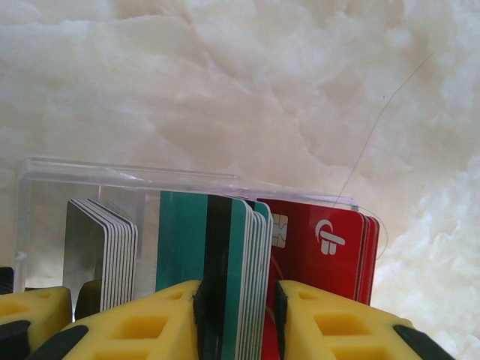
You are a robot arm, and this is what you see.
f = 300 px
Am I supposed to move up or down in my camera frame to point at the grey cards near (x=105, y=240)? Up
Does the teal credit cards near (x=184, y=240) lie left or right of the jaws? Left
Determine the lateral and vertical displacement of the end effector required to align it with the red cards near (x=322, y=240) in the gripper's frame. Right 26 mm and up 15 mm
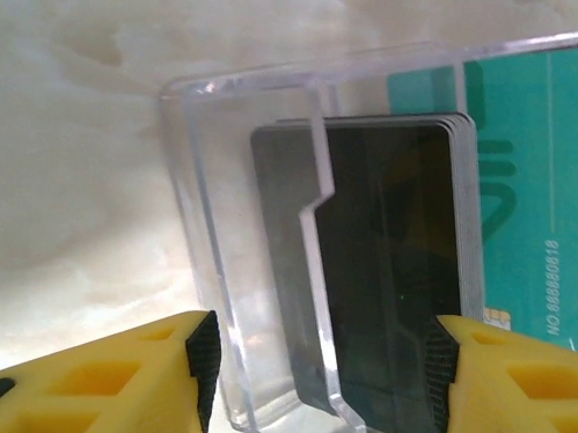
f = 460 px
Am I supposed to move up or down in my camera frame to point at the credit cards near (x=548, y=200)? Up
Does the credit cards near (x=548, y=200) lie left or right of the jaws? Right
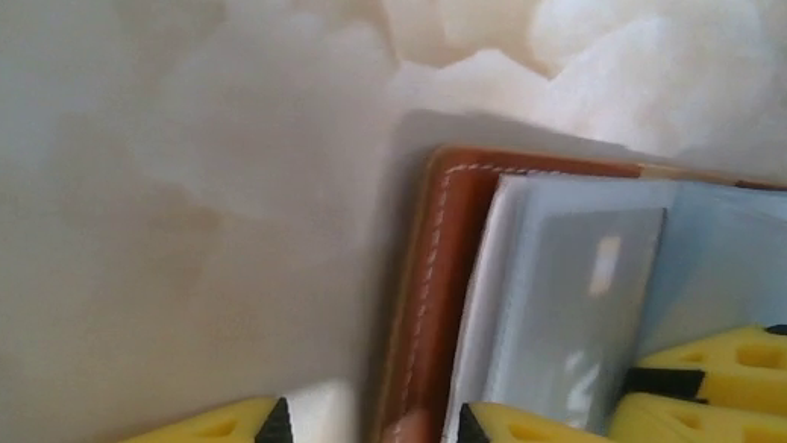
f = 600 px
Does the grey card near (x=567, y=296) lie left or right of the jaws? Right
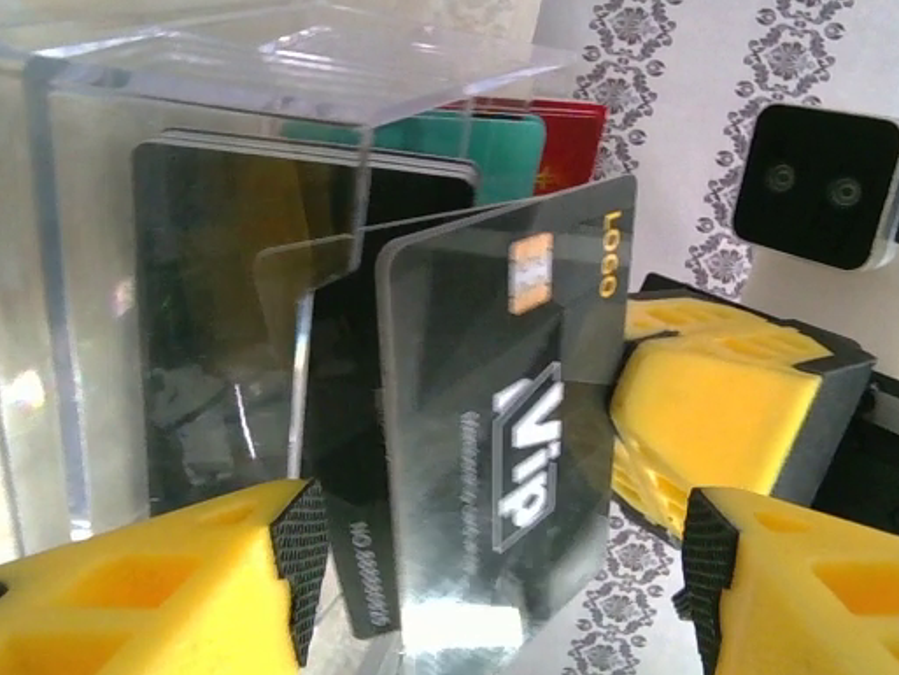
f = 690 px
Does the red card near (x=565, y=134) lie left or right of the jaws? Right
